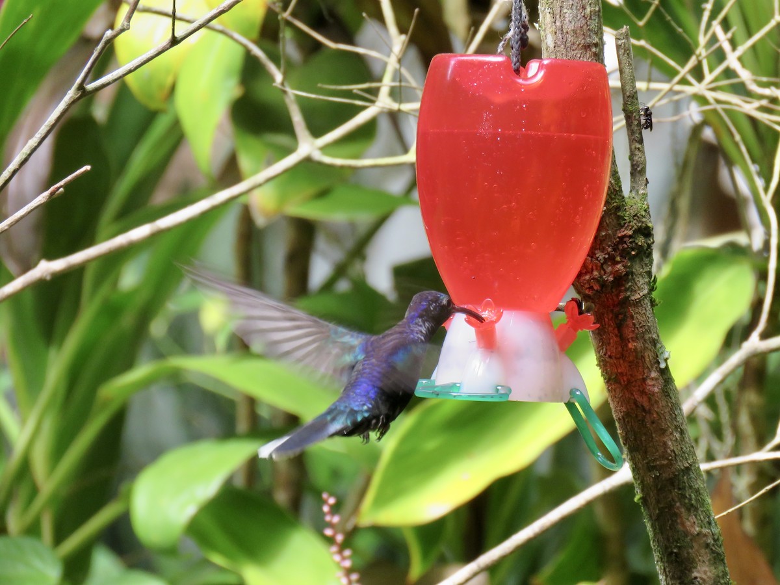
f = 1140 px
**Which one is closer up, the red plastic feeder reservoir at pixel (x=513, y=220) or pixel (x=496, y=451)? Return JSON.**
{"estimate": "red plastic feeder reservoir at pixel (x=513, y=220)"}

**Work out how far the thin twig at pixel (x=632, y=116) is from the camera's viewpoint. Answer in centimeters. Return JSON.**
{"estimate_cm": 60.5}

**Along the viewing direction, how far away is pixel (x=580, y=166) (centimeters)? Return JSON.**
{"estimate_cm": 59.3}

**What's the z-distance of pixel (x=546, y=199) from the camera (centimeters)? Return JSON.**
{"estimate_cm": 59.8}

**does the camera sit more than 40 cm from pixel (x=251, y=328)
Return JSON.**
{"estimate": true}

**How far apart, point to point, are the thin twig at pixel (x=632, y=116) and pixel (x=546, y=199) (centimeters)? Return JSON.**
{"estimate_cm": 6.5}

